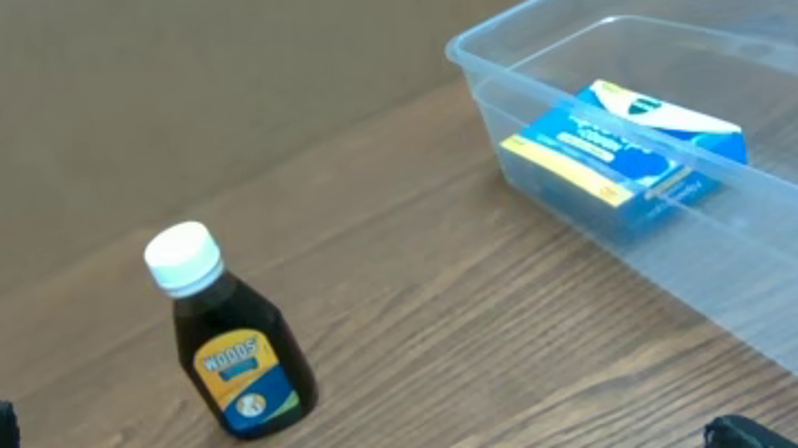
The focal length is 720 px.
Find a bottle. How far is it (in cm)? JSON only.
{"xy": [245, 363], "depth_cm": 32.6}
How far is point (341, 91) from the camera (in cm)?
61.9
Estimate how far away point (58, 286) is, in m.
0.579
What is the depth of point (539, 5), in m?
0.431
